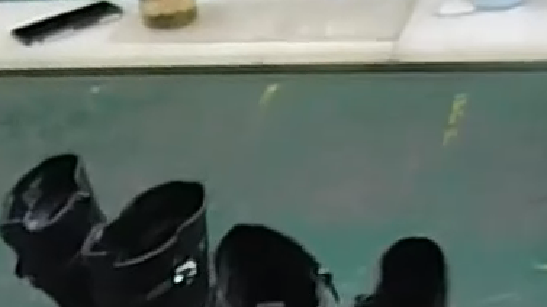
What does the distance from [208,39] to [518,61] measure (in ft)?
1.510

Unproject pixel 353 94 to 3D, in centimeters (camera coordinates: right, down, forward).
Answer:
(10.7, -7.8, 120.1)

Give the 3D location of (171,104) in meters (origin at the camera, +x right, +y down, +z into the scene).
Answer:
(-0.138, -0.066, 1.253)

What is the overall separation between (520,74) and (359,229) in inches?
16.98

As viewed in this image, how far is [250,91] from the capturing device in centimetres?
126.4

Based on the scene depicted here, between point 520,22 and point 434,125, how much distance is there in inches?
10.21

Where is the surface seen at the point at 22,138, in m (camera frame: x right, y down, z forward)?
(-0.320, -0.018, 1.180)

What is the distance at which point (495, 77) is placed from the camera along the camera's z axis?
1193mm

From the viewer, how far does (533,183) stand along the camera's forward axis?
36.22 inches

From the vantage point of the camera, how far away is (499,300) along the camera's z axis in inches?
30.36

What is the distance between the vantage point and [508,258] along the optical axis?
2.668ft

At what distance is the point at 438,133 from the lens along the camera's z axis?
1.067 m

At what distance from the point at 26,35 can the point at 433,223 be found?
0.844m

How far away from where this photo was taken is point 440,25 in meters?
1.277

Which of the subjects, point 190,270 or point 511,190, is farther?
point 511,190

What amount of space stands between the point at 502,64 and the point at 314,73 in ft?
0.857

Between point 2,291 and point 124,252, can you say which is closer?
point 124,252

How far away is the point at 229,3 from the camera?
1454 mm

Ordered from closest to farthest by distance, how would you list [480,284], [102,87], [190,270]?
[190,270] < [480,284] < [102,87]

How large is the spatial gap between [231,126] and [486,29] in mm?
384

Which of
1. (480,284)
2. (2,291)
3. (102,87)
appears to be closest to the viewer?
(480,284)

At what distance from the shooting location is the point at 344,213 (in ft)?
3.043

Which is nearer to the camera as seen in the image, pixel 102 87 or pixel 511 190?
pixel 511 190
